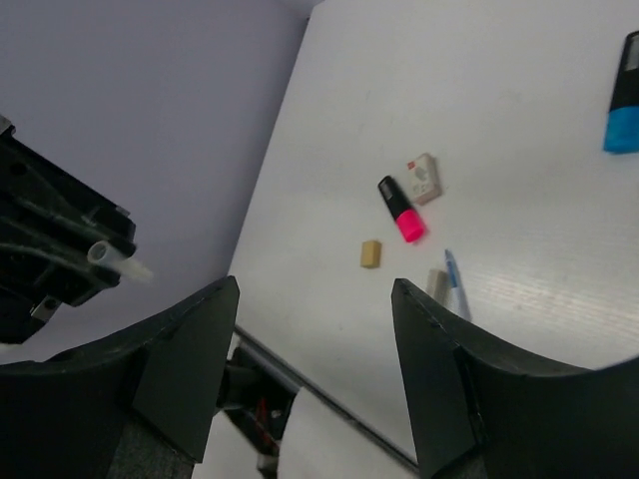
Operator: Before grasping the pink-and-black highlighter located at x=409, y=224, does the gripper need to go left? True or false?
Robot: false
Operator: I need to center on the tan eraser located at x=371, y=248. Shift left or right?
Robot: right
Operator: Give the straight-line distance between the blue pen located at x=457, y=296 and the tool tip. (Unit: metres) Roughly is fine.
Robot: 0.28m
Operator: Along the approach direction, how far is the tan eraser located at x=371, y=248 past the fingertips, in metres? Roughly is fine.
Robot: 0.22m
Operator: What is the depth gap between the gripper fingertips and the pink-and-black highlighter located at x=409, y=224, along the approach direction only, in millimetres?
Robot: 220mm
